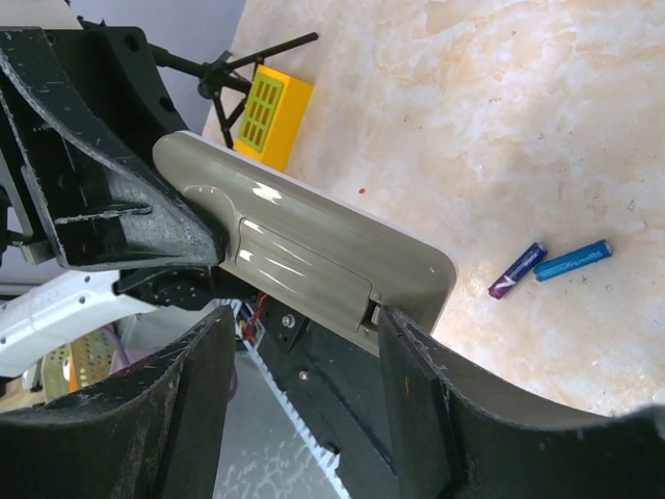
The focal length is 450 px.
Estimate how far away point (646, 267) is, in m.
0.235
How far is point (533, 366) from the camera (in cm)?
27.6
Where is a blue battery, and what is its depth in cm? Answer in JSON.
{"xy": [595, 252], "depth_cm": 24.6}
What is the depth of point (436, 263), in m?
0.144
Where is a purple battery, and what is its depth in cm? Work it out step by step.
Pixel: (534, 254)
Edges: (493, 296), (543, 246)
Size in pixels = sqrt((543 - 493)^2 + (296 - 246)^2) = 71 px
True size ≈ 4.3 cm
Depth = focal length * true size / size in pixels = 450 * 4.3 / 71 = 27.3 cm
